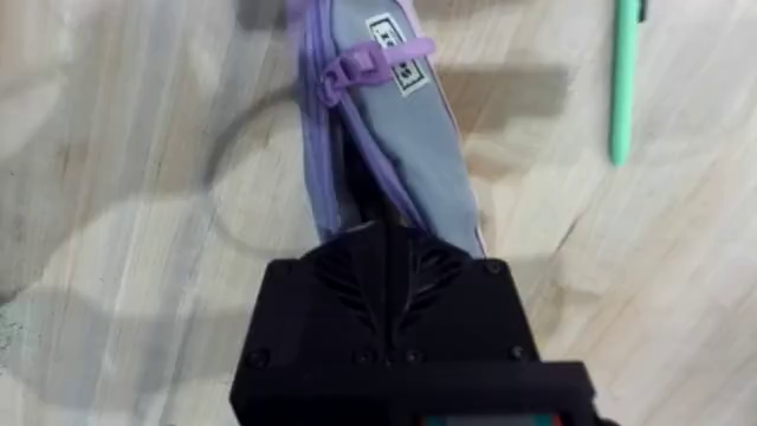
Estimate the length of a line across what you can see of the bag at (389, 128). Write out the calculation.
True span: about 7.5 cm
Edge pixels: (304, 143), (453, 118)
Span in the image = sqrt((453 - 304)^2 + (143 - 118)^2) = 151 px
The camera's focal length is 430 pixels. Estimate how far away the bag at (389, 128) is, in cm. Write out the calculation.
Depth = focal length * true span / span in the image = 430 * 7.5 / 151 = 21.4 cm
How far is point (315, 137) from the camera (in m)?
0.197
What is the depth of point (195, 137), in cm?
28.8
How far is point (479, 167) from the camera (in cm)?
28.3
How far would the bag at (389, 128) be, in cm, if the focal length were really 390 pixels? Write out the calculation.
Depth = focal length * true span / span in the image = 390 * 7.5 / 151 = 19.4 cm
